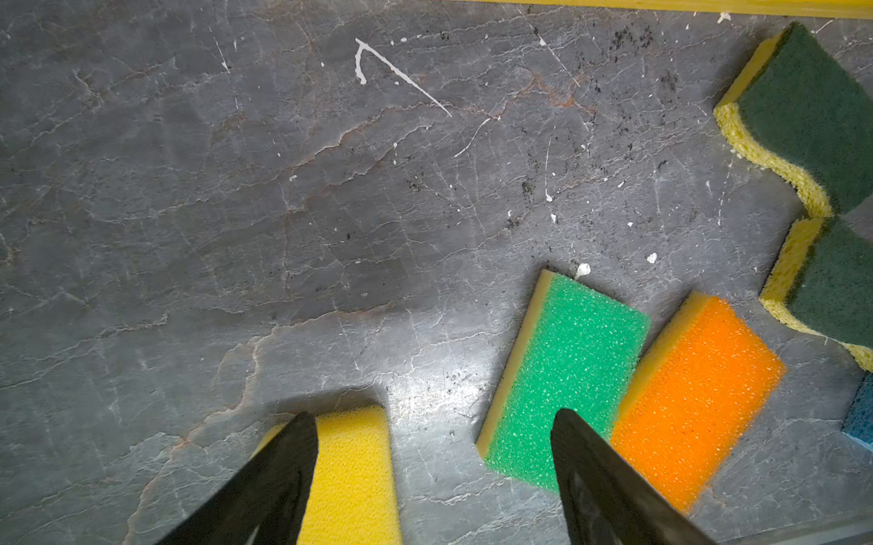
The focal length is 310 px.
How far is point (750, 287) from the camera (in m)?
0.221
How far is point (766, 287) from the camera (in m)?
0.220
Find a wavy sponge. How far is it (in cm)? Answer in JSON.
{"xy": [795, 110], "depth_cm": 19.6}
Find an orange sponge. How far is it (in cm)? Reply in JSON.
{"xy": [707, 375], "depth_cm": 19.4}
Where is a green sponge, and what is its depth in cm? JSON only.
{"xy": [571, 364], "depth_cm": 18.2}
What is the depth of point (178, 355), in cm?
17.3
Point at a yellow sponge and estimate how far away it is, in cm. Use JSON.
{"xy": [350, 515], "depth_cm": 16.0}
